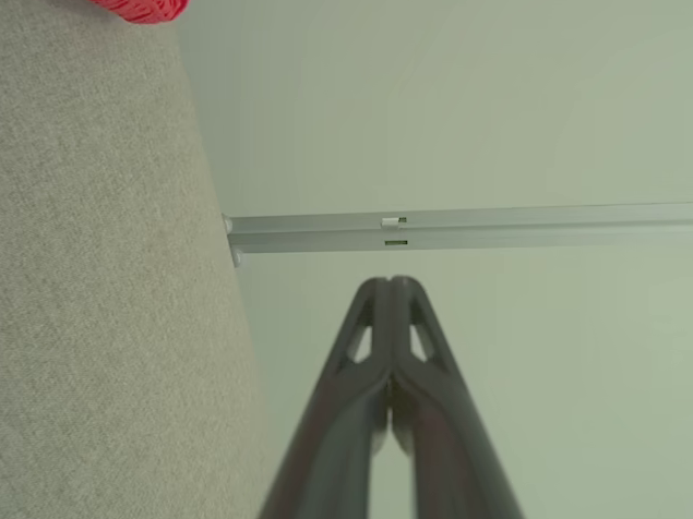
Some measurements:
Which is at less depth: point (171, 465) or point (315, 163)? point (171, 465)
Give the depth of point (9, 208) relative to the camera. about 18.4 cm
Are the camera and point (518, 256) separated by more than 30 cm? yes
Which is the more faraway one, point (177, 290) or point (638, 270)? point (638, 270)
